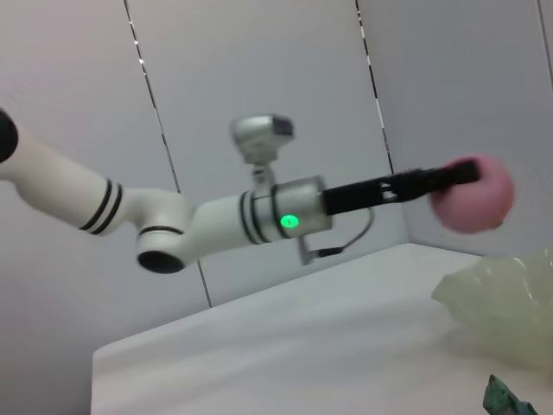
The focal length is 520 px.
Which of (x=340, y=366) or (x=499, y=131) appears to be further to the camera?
(x=499, y=131)

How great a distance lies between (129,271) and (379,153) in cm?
50.3

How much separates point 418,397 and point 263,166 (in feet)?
0.869

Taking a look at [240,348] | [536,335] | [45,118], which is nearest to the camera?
[536,335]

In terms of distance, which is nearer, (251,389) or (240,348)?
(251,389)

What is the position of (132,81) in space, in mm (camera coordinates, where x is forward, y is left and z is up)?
(847, 241, 204)

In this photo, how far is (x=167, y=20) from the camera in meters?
0.857

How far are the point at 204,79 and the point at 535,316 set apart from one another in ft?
2.014

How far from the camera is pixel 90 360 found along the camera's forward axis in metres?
0.852

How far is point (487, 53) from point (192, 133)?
469 mm

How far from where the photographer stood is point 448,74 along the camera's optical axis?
2.560ft

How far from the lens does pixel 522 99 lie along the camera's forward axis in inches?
26.18

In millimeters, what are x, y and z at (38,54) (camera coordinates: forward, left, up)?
(802, 370, 234)

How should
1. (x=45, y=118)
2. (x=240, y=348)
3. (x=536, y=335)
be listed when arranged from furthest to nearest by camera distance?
(x=45, y=118) > (x=240, y=348) > (x=536, y=335)

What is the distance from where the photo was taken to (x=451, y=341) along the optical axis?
1.826 feet

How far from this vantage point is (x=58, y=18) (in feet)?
2.648

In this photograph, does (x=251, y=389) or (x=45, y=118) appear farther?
(x=45, y=118)

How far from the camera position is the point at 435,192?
492 millimetres

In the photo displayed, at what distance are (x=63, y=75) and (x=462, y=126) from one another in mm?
612

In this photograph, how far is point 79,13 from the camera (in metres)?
0.815

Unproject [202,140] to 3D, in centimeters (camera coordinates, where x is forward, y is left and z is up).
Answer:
(89.0, 13.6, 11.6)

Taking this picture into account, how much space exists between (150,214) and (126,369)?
25.4 centimetres

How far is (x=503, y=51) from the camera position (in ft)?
2.204
